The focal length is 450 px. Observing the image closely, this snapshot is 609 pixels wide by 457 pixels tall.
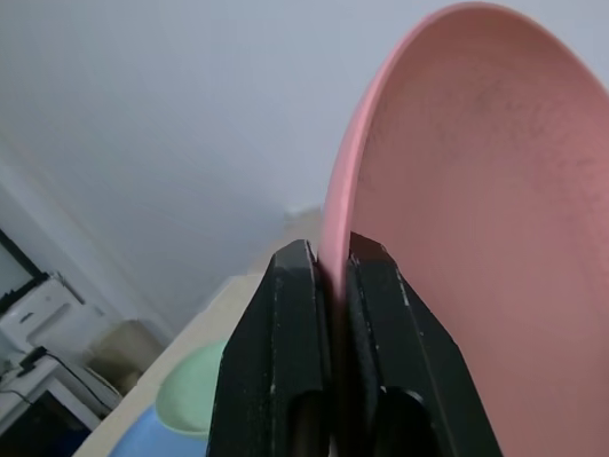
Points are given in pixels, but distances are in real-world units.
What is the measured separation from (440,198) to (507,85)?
2.23 inches

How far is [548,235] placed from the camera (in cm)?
18.2

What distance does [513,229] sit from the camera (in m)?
0.170

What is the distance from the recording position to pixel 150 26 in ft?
2.728

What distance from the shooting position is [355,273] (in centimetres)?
7.5

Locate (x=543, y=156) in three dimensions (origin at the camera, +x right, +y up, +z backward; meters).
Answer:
(0.094, 0.029, -0.182)

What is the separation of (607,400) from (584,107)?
4.40 inches

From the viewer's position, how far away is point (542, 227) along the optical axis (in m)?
0.181

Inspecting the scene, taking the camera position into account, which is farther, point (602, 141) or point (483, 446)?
point (602, 141)

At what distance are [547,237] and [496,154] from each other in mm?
42

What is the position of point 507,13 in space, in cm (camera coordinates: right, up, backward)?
(6.5, 6.9, -14.6)

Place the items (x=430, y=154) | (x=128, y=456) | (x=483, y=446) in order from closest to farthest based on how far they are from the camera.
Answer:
(x=483, y=446), (x=430, y=154), (x=128, y=456)

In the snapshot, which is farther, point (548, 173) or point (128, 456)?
point (128, 456)

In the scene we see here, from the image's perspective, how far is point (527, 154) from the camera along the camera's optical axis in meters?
0.178

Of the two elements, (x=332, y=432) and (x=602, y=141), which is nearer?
(x=332, y=432)

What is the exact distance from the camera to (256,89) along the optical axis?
0.821 metres

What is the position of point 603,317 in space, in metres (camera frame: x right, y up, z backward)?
(0.119, -0.035, -0.185)

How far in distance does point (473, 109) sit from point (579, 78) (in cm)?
6.1

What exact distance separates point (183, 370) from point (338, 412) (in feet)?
1.710

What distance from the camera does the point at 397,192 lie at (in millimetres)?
126

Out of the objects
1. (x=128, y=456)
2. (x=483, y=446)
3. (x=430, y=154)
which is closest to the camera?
(x=483, y=446)

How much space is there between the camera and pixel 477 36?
145 mm

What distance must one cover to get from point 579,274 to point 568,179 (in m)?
0.039
